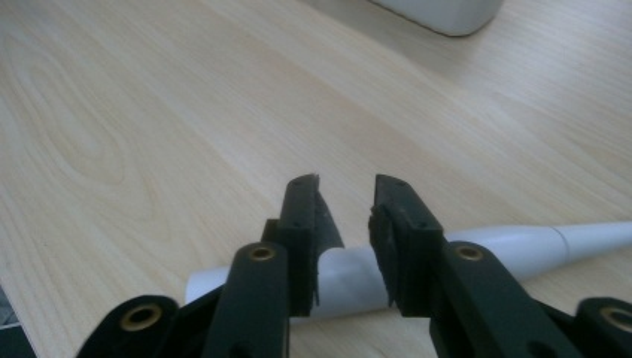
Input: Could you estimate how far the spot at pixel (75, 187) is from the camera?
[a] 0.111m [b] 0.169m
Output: [b]
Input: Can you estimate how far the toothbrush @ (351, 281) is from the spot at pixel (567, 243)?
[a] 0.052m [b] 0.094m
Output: [b]
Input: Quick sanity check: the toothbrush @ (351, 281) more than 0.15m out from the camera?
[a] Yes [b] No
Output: [b]
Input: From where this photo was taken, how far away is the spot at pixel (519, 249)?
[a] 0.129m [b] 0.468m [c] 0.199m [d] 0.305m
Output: [a]
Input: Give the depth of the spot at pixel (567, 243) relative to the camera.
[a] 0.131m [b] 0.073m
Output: [a]
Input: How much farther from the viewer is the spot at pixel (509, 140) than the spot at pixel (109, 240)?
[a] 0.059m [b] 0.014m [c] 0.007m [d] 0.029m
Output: [d]
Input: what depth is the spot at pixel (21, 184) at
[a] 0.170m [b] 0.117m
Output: [a]
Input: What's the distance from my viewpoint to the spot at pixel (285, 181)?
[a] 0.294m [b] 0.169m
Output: [b]
